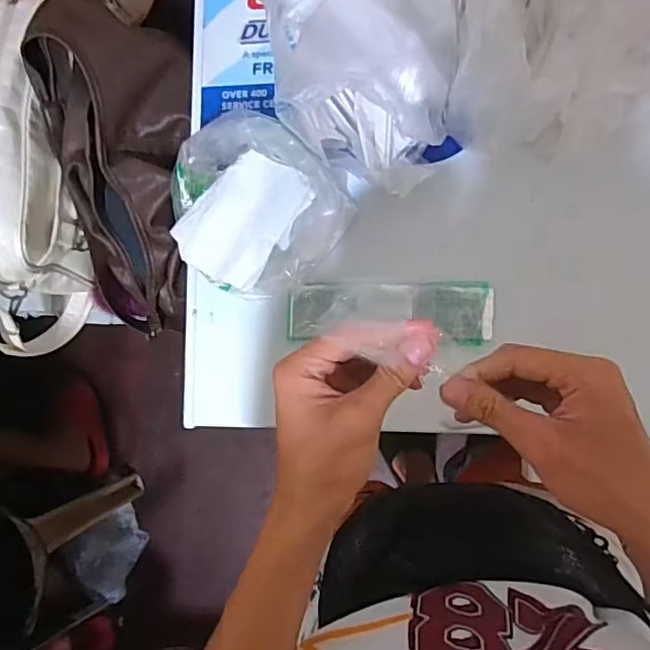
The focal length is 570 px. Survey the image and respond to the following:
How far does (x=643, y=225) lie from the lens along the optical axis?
0.56 meters

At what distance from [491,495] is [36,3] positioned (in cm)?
65.2

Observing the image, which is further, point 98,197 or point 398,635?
point 98,197

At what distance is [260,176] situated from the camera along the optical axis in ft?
1.79

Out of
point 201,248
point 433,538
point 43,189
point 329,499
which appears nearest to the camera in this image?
point 329,499

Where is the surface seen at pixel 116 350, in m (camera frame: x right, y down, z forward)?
(-0.540, 0.066, 1.460)

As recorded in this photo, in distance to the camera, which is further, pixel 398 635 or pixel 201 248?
pixel 201 248

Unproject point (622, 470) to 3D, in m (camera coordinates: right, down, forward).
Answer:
(0.157, 0.077, 0.306)

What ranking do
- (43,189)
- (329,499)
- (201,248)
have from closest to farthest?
(329,499) → (201,248) → (43,189)

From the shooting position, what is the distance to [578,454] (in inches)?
12.32

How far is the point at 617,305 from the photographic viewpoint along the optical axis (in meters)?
0.57

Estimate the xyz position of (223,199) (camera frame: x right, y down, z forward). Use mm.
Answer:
(-99, -122, 546)

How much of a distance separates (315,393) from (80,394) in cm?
122.2

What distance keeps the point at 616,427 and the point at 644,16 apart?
375 millimetres

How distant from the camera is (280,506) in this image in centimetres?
33.4

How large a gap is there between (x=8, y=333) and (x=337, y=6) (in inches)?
19.81

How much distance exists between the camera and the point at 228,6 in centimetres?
60.3

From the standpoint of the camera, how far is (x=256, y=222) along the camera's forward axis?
0.54 meters

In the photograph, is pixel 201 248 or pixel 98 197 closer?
pixel 201 248

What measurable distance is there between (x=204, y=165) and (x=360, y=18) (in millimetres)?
207

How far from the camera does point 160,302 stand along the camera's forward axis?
70.5cm

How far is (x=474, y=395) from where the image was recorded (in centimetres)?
34.2

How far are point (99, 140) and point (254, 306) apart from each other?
0.24 meters
